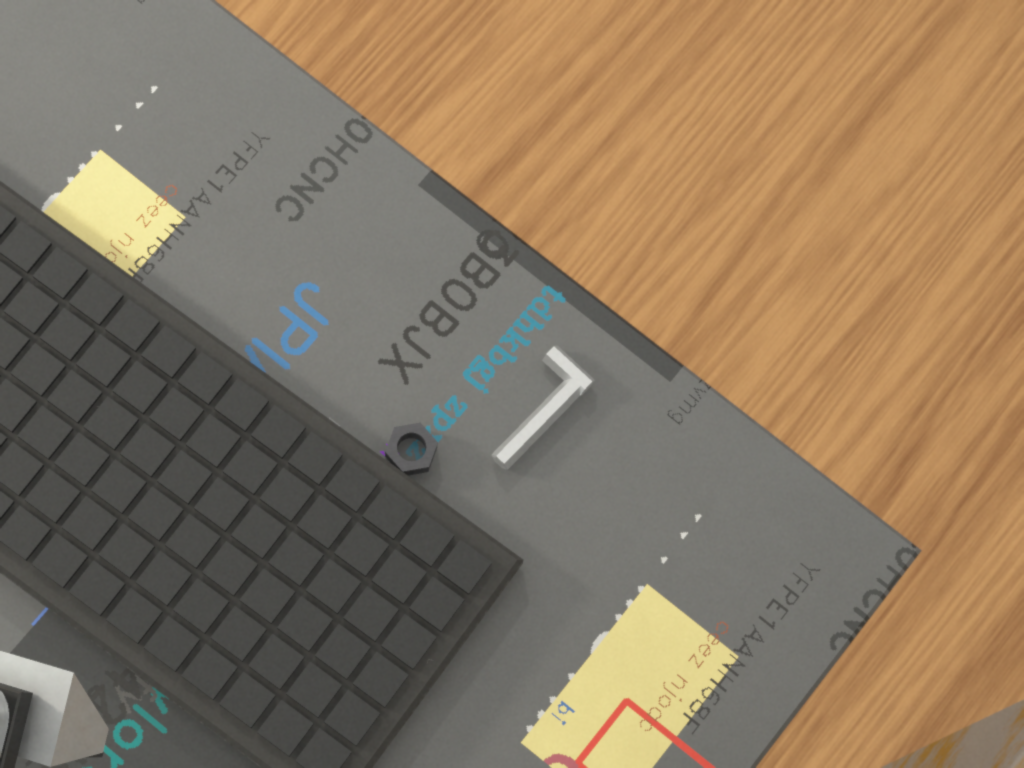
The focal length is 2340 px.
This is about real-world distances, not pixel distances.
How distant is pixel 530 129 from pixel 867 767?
0.612 meters

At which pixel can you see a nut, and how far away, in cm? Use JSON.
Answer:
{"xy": [419, 435], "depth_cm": 97.3}

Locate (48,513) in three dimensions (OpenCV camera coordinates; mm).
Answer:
(-188, 52, 948)

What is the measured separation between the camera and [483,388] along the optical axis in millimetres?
989

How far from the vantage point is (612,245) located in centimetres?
200.5

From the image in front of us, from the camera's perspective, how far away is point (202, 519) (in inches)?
37.56

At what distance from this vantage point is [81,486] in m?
0.955

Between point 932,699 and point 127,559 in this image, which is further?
point 932,699

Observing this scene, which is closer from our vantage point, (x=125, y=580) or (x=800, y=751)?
(x=125, y=580)

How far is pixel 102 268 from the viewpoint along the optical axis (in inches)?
38.54

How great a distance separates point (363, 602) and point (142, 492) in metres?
0.101

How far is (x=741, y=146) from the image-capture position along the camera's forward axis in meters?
2.035

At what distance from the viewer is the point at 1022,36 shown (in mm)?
2076

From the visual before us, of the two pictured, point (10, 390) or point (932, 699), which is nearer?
point (10, 390)

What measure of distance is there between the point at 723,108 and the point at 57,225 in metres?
1.138

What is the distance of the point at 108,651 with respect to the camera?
940mm

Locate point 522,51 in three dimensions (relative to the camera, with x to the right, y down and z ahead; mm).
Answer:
(9, -291, 2047)

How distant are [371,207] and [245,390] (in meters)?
0.102
